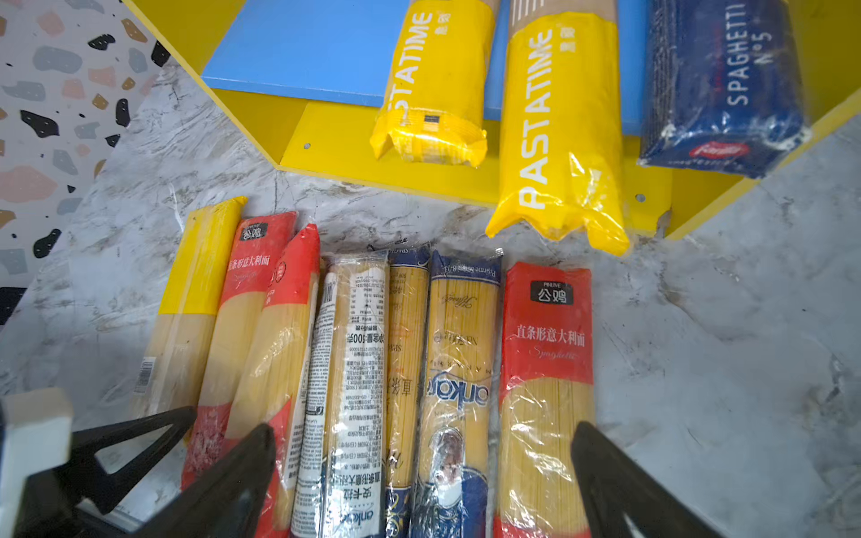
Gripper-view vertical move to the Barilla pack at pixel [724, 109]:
up
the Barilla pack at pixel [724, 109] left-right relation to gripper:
right
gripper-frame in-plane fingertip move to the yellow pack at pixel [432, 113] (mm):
right 8; up 83
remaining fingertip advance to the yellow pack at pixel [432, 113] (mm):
160
